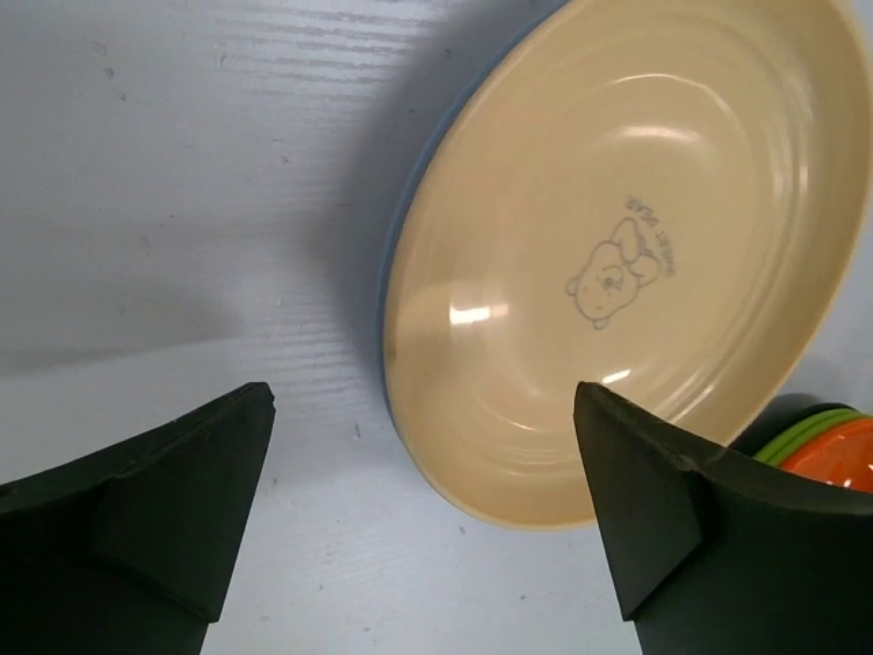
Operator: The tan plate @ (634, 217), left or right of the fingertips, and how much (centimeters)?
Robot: 7.6 cm to the right
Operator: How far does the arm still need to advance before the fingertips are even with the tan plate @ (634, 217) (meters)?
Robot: 0.071 m
